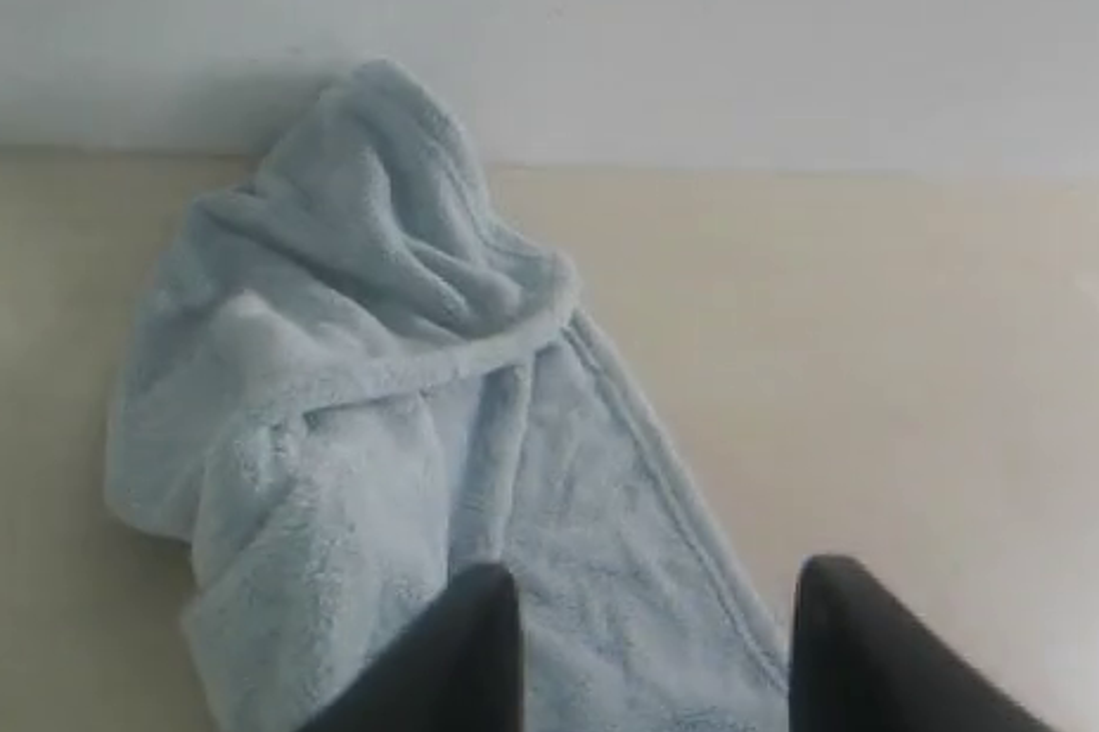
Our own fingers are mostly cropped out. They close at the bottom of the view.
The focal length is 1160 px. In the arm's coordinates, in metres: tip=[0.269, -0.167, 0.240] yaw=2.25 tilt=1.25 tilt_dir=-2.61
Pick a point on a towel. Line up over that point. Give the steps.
Towel: at (380, 465)
Where the gripper would land: below the picture
Error right in the picture ≈ -0.007 m
Error up in the picture ≈ 0.255 m
Picture right, in the arm's axes = (cos(yaw), sin(yaw)) = (cos(2.25), sin(2.25)) = (-0.628, 0.778)
Picture up, in the arm's axes = (-sin(yaw), cos(yaw)) = (-0.778, -0.628)
Move = error right × picture right + error up × picture up = -0.007 × (-0.628, 0.778) + 0.255 × (-0.778, -0.628) = (-0.194, -0.166) m
Goal = tip + move = (0.269, -0.167) + (-0.194, -0.166) = (0.075, -0.333) m
Length of the move = √((-0.194)² + (-0.166)²) = 0.255 m
Already lined up (within 0.02 m)? 0.255 ≥ 0.02, so no
